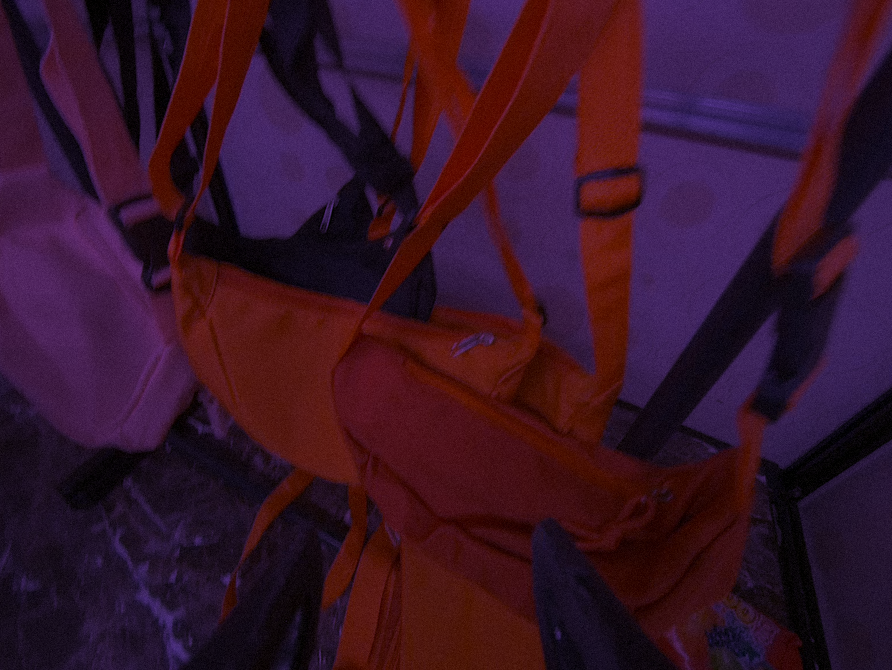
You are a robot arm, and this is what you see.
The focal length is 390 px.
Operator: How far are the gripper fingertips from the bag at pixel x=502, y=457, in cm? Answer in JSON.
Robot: {"value_cm": 18.6}
